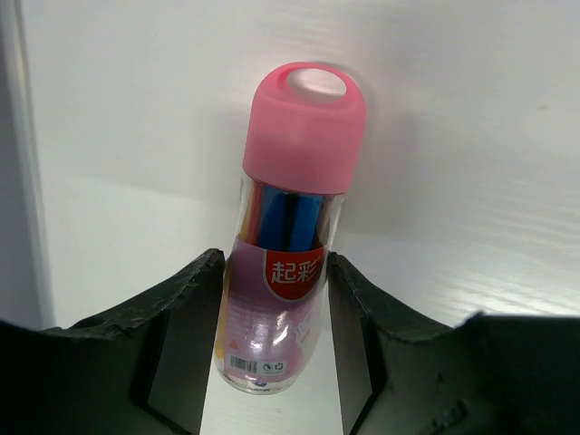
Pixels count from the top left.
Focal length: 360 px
Q1. which one is more distant point (21, 271) or point (543, 285)
A. point (21, 271)
B. point (543, 285)
A1. A

Q2. Tell me the distance between the camera and point (154, 386).
A. 7.4 centimeters
B. 13.6 centimeters
A2. A

Q3. Work out how far point (476, 285) is from the camera's viewpoint.
A. 33.1 centimeters
B. 66.5 centimeters
C. 133.9 centimeters
D. 16.4 centimeters
A3. D

Q4. Say whether point (149, 222) sits closer to the lens than point (434, 323) does.
A. Yes
B. No
A4. B

Q5. How far is point (85, 253) located from point (154, 386)?
A. 9.5 centimeters
B. 24.0 centimeters
C. 15.1 centimeters
A5. C

Q6. What's the depth of point (85, 253) in this frame?
A. 9.5 centimeters
B. 41.2 centimeters
C. 19.7 centimeters
D. 4.5 centimeters
A6. C

Q7. Measure how far point (543, 285) and point (21, 271) are from each other.
A. 28.2 centimeters
B. 49.3 centimeters
C. 16.1 centimeters
A7. A

Q8. dist point (476, 285) to point (434, 323)?
A. 3.8 centimeters
B. 5.3 centimeters
C. 7.4 centimeters
D. 10.4 centimeters
A8. D

